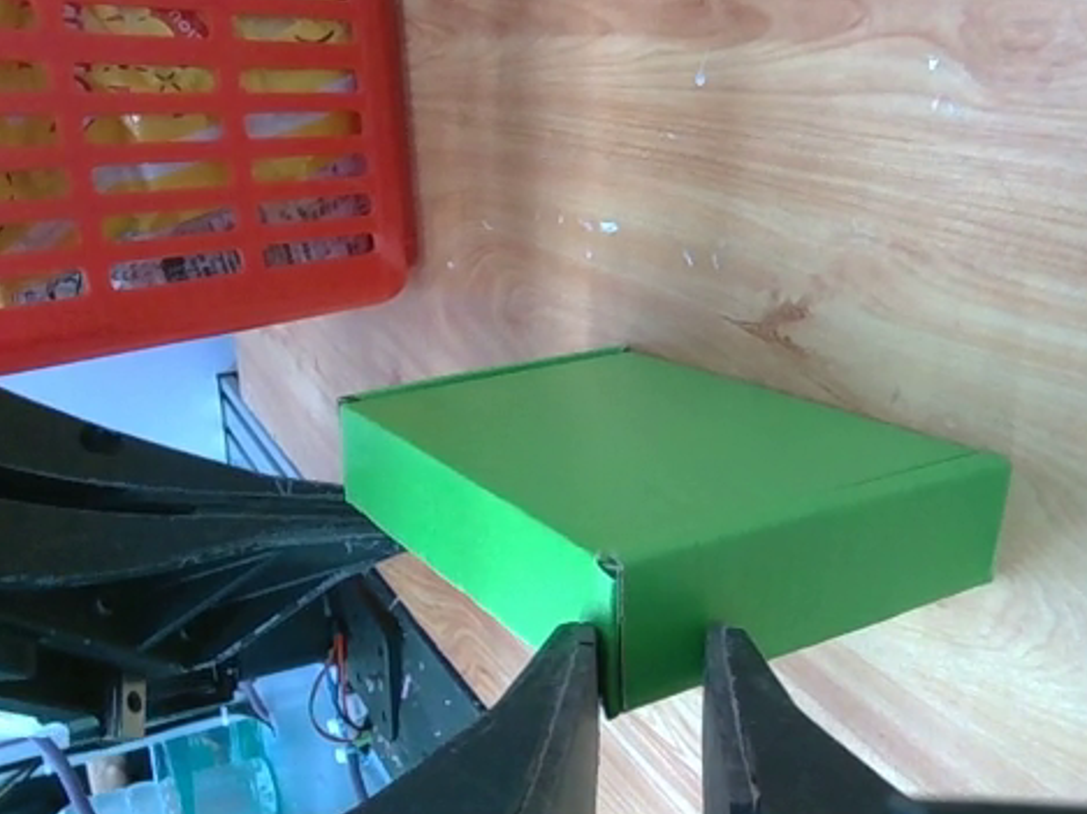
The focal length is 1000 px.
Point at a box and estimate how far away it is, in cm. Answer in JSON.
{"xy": [633, 497], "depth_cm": 16.5}
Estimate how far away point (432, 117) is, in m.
0.352
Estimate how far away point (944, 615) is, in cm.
19.4
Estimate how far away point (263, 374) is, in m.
0.663
